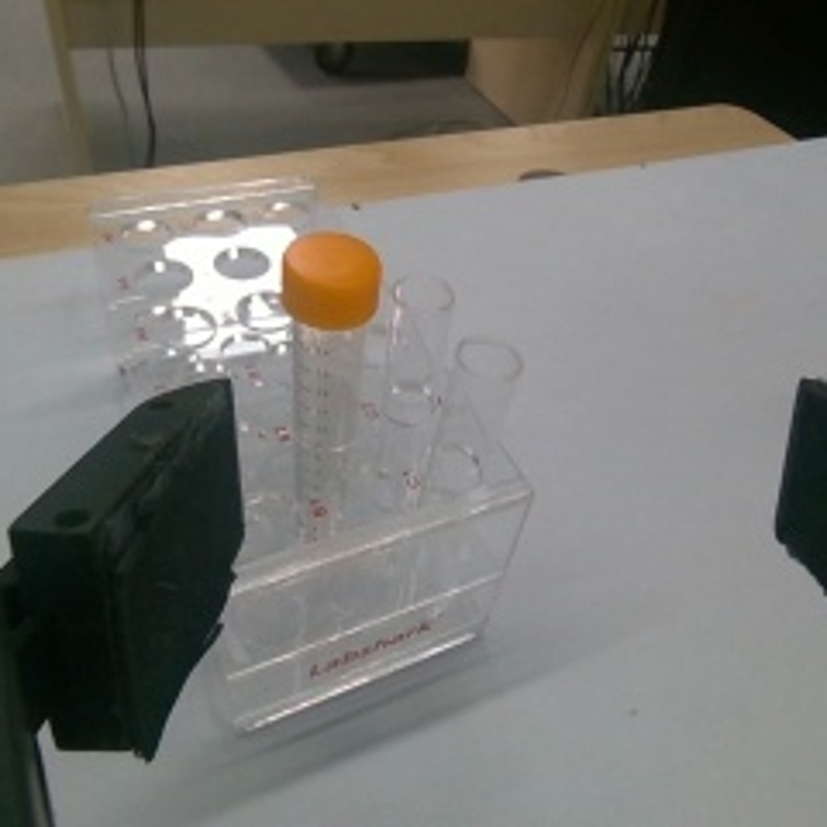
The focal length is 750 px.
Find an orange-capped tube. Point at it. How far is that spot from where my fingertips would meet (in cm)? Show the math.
Where the fingertips would meet: at (500, 426), depth ~ 11.2 cm
Orange-capped tube: at (332, 287), depth ~ 15.1 cm
Ahead = object depth - fingertip depth = 15.1 - 11.2 = 3.9 cm
Right of the fingertips ~ -3.0 cm
Down from the fingertips ~ -2.7 cm
Total distance = sqrt(ahead**2 + right**2 + down**2) = sqrt(3.9**2 + (-3.0)**2 + (-2.7)**2) = 5.6 cm
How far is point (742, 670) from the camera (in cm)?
23.7
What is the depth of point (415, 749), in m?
0.206
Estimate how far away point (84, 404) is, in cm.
27.9
